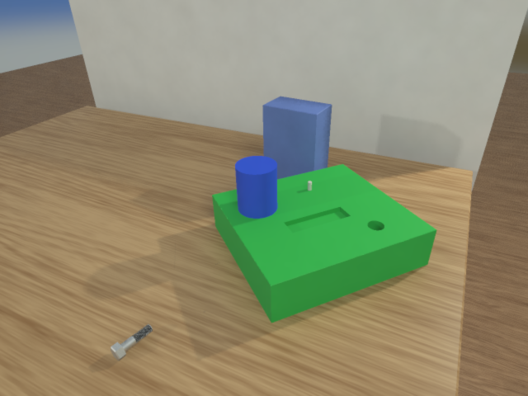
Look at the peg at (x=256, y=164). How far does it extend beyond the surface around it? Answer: 2.1 inches
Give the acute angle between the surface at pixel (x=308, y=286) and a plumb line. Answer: 0 degrees
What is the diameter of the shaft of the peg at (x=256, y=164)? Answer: 1.8 inches
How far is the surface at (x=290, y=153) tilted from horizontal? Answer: 90 degrees
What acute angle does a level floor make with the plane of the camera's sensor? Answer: 59 degrees
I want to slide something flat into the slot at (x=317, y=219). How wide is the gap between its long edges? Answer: 0.8 inches
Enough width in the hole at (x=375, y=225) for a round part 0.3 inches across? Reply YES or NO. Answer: YES
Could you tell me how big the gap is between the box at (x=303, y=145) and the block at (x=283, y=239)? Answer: 0.2 inches
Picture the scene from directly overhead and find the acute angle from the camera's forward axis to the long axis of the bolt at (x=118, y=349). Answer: 41 degrees
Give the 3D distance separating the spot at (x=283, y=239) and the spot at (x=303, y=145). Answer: 6.6 inches
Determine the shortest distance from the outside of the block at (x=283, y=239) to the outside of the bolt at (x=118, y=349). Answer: 4.0 inches
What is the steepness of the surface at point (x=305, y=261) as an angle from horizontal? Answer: 0 degrees
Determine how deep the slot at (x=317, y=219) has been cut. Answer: 0.2 inches
